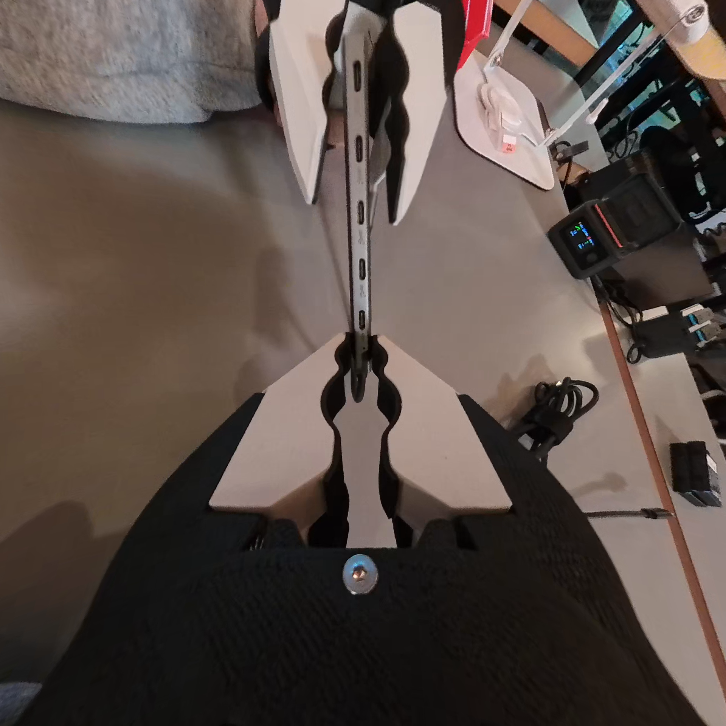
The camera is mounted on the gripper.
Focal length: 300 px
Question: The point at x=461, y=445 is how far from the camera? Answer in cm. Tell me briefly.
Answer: Maybe 7.8 cm.

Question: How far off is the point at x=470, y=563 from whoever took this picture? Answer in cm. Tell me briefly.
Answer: Roughly 5.1 cm from the viewpoint.

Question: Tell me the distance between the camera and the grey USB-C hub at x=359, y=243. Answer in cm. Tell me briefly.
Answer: Around 12.2 cm.

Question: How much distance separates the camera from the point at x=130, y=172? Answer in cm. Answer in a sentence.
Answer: Its depth is about 19.1 cm.

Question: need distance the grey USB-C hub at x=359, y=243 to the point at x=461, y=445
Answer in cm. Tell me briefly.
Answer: About 8.6 cm, straight-line.

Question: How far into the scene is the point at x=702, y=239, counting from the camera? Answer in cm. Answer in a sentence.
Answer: That's 264.8 cm.

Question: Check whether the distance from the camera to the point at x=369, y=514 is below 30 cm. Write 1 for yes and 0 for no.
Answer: 1

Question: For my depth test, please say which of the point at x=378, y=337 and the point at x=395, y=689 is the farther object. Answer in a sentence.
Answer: That's the point at x=378, y=337.

